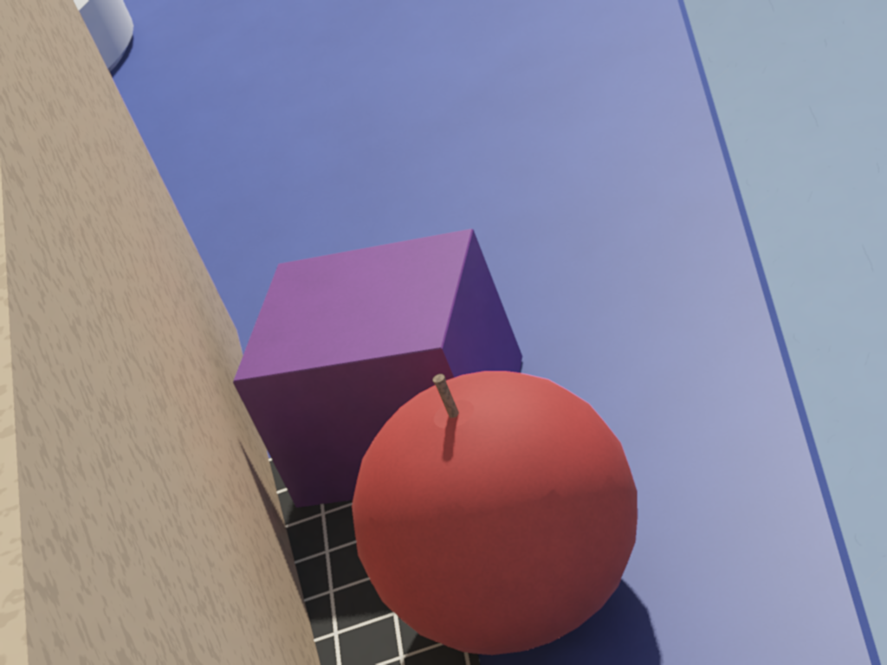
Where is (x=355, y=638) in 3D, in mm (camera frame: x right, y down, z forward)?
(-21, 72, 443)

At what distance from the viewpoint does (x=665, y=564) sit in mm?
430

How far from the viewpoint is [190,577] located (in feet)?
1.052

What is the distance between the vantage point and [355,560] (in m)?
0.465

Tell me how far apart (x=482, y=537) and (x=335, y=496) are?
0.343 feet

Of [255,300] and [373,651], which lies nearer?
[373,651]

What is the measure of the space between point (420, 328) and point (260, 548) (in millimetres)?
70

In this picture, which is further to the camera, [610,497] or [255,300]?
[255,300]

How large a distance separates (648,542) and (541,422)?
0.057m

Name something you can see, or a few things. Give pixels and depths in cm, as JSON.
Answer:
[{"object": "block", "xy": [365, 351], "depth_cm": 45.6}]

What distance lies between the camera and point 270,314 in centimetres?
48.3

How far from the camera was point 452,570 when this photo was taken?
388 mm

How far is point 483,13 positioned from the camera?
0.684m

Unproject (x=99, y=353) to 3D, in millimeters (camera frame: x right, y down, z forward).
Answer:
(-59, 4, 323)

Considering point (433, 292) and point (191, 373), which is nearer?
point (191, 373)

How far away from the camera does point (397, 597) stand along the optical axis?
0.401 metres

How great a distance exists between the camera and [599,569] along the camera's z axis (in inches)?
15.59

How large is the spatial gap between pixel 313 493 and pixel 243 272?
129mm
